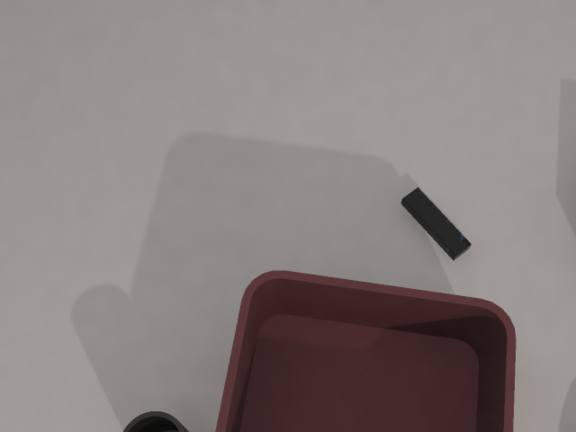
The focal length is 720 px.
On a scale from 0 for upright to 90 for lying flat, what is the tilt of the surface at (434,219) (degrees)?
90°.
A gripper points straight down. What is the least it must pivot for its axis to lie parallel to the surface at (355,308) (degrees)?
0°.
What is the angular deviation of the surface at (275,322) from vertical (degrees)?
90°.
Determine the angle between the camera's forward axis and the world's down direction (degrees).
24°.
